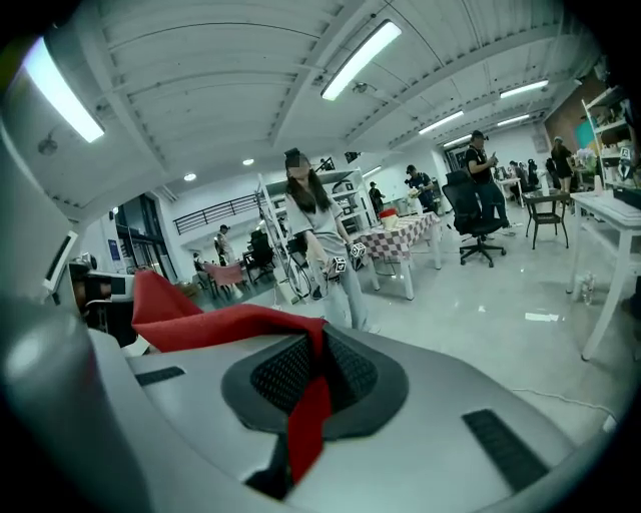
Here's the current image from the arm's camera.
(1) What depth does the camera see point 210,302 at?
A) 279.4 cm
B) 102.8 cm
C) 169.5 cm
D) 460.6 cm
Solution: A
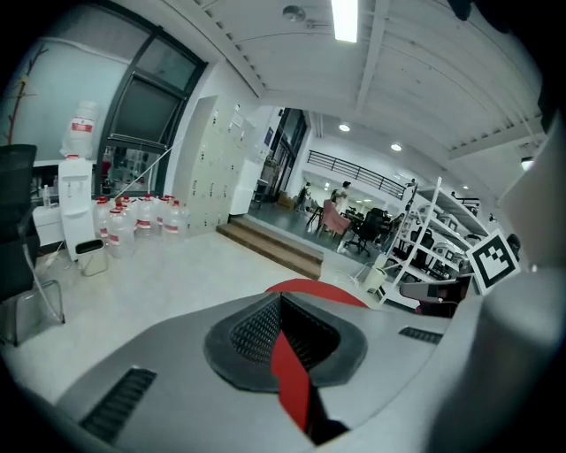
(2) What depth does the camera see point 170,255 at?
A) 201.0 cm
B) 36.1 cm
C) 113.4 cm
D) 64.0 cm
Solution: C
